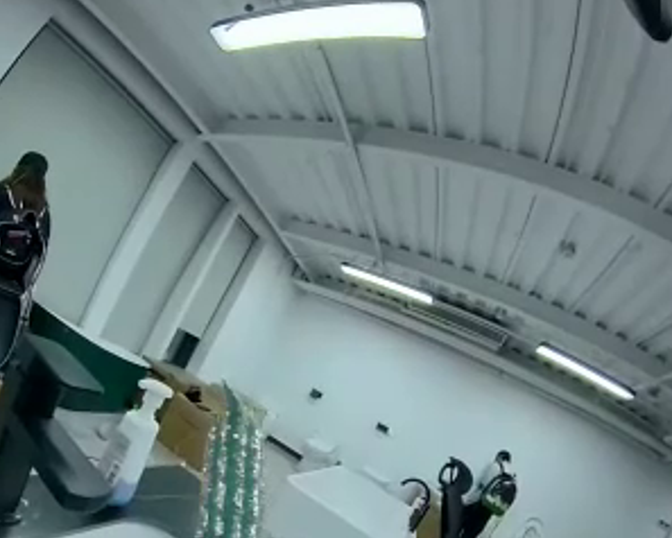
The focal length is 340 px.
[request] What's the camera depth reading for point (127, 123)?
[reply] 2.74m
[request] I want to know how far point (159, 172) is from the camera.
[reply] 3.14m
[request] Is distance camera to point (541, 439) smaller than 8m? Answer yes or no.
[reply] yes
